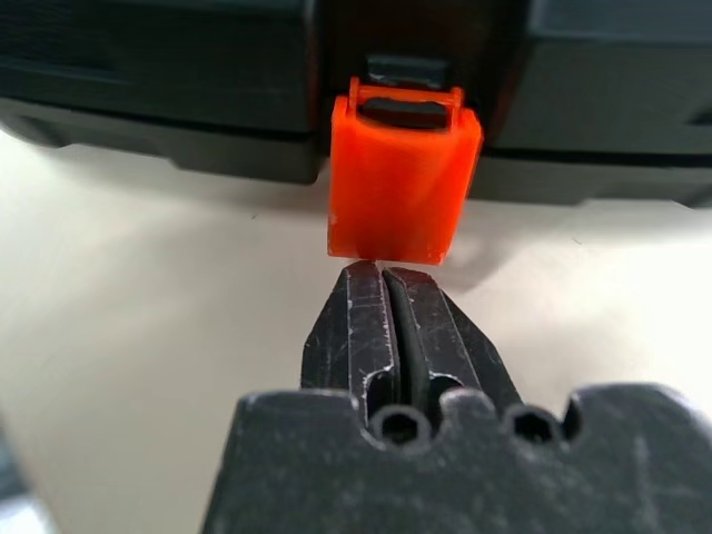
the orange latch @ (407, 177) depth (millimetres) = 85
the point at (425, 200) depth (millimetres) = 89
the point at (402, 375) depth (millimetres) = 67
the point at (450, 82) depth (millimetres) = 85
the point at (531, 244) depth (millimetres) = 117
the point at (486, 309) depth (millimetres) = 110
